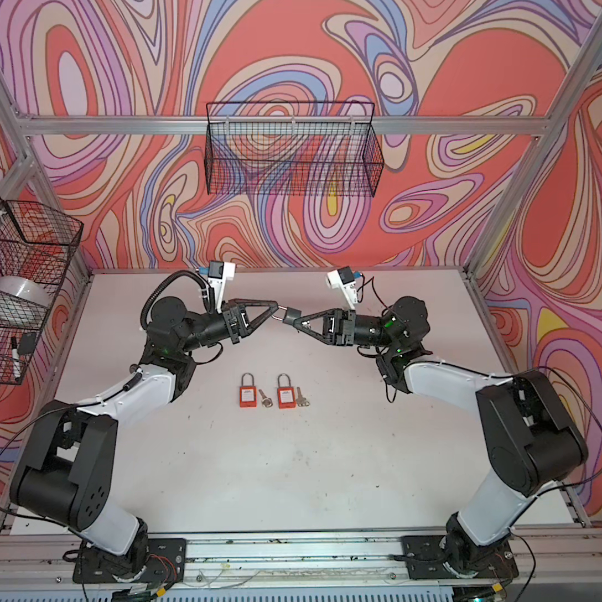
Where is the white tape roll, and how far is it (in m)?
(15, 289), 0.753 m
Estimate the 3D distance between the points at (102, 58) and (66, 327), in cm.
68.4
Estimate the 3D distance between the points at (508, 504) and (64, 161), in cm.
112.3
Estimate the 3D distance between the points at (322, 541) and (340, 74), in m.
0.964
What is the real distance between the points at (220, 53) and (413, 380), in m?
0.750
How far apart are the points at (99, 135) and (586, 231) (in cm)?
109.3
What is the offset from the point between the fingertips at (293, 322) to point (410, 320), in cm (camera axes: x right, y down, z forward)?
18.7, -0.6, -8.3
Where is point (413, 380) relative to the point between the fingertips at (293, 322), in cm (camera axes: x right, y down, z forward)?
19.3, 9.4, -7.9
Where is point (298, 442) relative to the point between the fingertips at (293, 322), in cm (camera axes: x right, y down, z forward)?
2.3, 27.2, 14.7
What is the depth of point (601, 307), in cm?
80.1
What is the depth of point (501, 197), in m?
1.095
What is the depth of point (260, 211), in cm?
114.2
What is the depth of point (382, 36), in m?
0.829
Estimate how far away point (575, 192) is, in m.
0.871
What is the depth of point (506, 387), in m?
0.532
